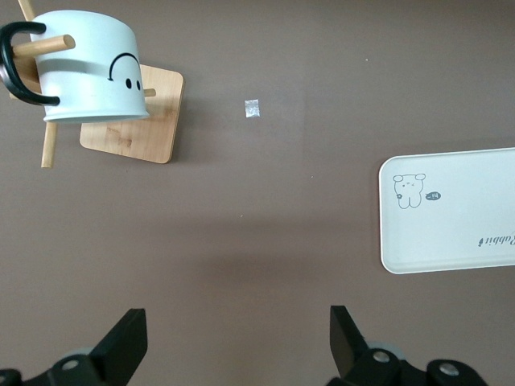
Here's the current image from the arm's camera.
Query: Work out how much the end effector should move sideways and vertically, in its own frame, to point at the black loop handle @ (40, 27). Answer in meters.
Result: left: 0.171 meters, up: 0.193 meters
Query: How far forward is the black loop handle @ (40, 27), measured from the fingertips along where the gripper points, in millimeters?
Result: 108 millimeters
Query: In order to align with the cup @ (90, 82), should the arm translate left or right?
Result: left
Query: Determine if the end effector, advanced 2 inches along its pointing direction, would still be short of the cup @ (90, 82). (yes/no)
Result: yes
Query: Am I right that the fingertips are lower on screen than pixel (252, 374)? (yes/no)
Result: no
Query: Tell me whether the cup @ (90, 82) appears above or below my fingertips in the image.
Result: above
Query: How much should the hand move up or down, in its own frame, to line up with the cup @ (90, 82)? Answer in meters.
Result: up: 0.152 meters
